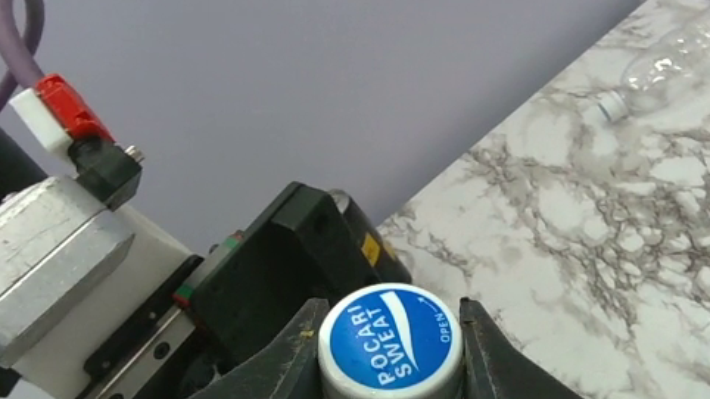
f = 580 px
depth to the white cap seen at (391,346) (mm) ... 118
